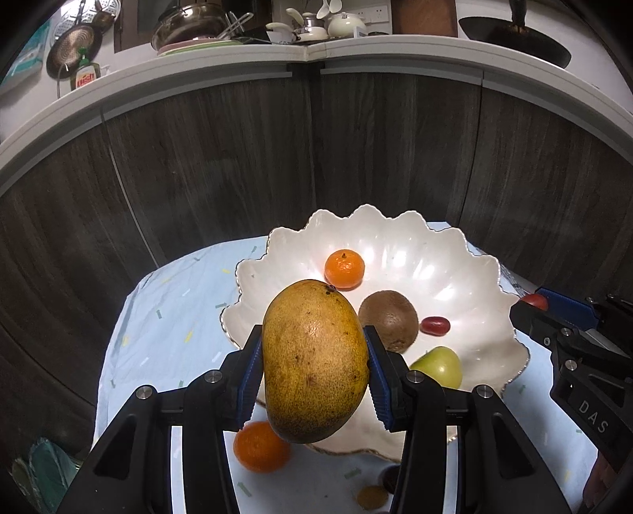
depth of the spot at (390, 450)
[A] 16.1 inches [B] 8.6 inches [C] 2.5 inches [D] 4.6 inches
D
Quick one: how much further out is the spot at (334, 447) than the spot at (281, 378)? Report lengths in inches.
1.0 inches
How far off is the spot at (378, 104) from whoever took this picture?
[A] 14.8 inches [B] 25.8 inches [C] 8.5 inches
A
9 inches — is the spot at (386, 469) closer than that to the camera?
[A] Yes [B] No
A
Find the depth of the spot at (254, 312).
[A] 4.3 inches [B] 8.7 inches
B
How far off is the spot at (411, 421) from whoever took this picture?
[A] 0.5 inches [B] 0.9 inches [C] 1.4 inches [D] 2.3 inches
D
